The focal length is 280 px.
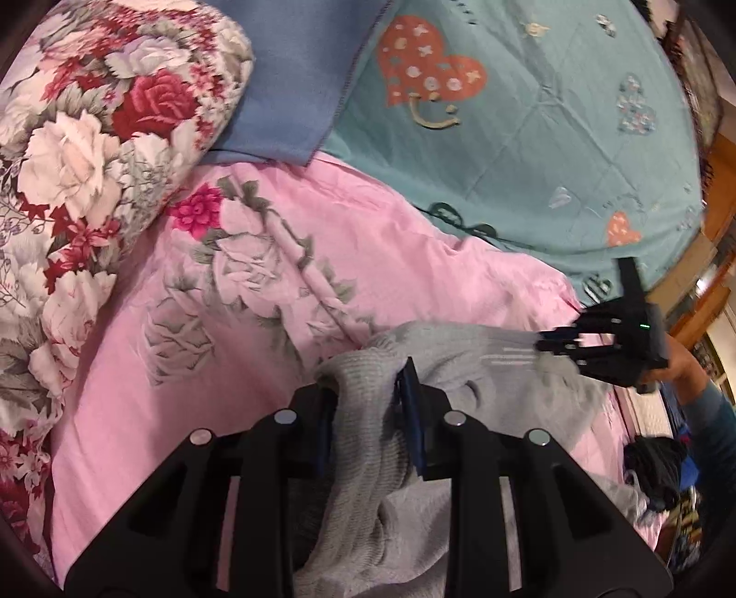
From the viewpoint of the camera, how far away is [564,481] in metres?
0.048

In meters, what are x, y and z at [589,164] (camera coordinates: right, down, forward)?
(0.420, -0.243, 0.368)

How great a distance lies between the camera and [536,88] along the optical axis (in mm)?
282

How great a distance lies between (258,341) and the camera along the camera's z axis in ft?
0.631

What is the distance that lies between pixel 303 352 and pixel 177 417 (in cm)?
10.7

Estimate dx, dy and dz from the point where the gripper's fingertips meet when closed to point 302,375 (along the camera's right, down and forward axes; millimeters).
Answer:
(-47, 26, 67)

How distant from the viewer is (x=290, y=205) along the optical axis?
0.940 feet

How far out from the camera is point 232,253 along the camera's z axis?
0.719 feet

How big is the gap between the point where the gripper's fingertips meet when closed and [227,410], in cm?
10.1

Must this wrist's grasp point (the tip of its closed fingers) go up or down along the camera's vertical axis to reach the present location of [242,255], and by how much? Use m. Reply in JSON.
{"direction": "up", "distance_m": 0.067}

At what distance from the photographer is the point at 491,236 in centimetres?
46.9

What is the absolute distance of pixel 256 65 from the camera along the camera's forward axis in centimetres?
23.0

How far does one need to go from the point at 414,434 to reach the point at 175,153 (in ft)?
0.756

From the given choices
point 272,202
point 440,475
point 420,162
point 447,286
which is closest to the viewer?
point 440,475

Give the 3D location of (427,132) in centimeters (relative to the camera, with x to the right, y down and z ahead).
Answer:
(9.0, -24.0, 36.8)

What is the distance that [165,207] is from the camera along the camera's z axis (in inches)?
8.19

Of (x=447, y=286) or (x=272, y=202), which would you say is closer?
(x=272, y=202)

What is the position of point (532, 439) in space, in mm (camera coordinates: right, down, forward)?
(48, 42, 64)

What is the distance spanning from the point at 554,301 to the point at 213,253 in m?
0.601

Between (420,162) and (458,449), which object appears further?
(420,162)

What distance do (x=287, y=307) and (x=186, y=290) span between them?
83mm

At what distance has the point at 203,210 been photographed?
0.225m

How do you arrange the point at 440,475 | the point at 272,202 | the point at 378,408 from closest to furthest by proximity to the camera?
the point at 440,475
the point at 378,408
the point at 272,202

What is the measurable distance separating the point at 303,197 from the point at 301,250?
89mm

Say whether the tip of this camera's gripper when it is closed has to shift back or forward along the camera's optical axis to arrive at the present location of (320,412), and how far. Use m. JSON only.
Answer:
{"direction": "back", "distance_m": 0.047}

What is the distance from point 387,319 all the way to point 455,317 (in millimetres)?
96

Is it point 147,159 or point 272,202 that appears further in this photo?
point 272,202
